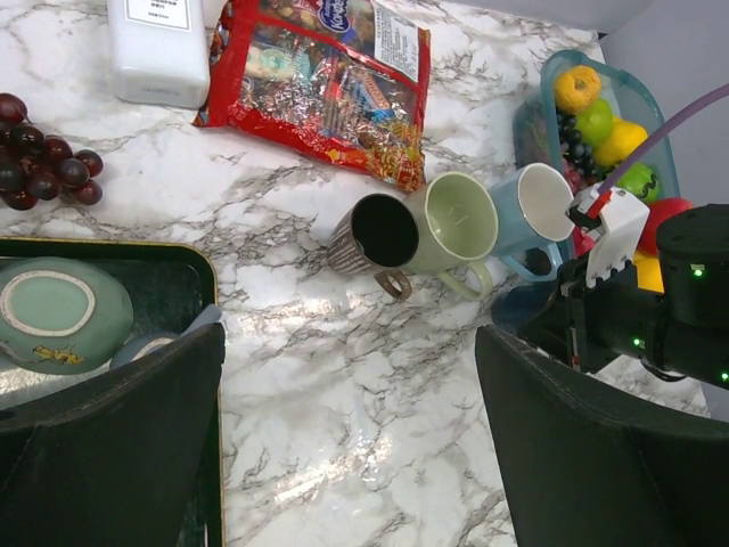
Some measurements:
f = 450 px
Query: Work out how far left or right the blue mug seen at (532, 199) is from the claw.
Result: right: 188 millimeters
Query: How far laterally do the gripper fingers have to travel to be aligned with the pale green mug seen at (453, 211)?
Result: right: 99 millimeters
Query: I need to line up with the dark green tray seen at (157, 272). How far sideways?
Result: left: 168 millimeters
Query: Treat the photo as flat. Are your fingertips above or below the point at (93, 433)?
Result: above
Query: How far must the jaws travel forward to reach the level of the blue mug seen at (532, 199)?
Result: around 300 millimeters
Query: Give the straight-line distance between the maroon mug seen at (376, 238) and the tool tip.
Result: around 294 millimeters
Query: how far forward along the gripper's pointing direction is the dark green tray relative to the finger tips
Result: around 159 millimeters
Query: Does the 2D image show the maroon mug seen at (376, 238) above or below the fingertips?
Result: above
